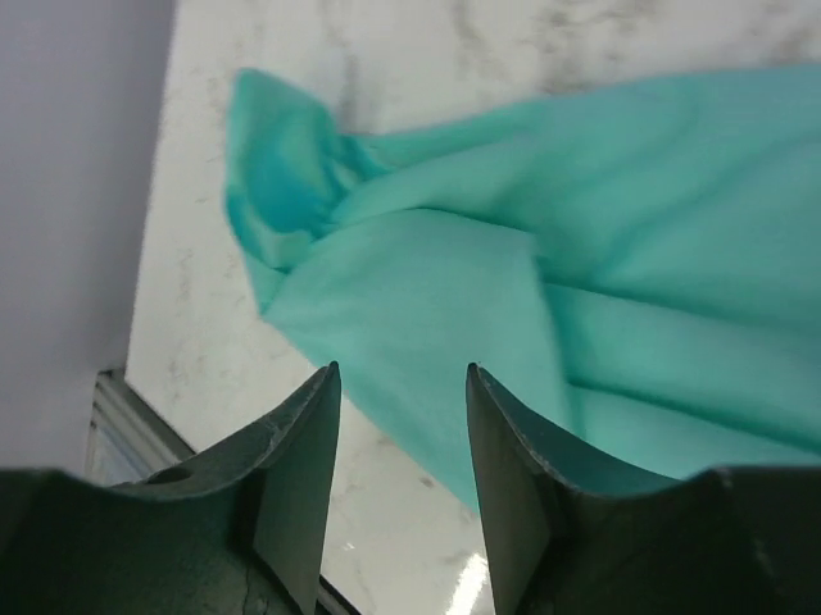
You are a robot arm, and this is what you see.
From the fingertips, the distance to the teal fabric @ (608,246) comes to 165 mm.
